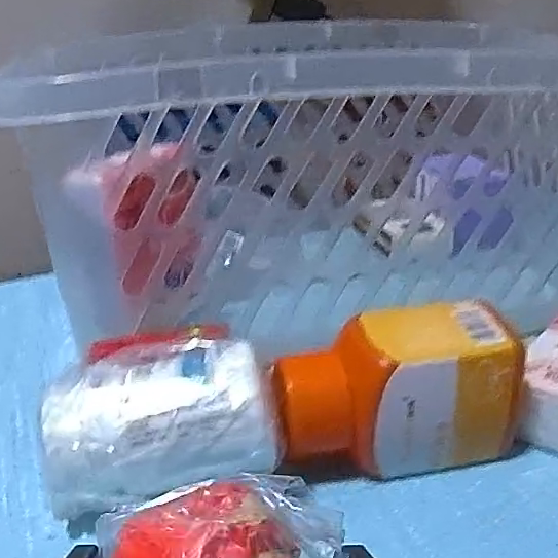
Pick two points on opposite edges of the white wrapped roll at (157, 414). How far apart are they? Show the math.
True size ≈ 6.9 cm
Endpoints: (42, 442), (270, 387)
Size in the image = √((270 − 42)² + (442 − 387)²) = 235 px
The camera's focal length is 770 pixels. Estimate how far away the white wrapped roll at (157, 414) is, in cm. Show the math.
Distance from the camera = focal length × true size / size in the image = 770 × 6.9 / 235 = 22.6 cm
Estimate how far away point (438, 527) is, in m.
0.226
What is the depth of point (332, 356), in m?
0.237
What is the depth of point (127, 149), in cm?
25.7
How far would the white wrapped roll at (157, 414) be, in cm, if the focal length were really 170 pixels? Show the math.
Distance from the camera = focal length × true size / size in the image = 170 × 6.9 / 235 = 5.0 cm
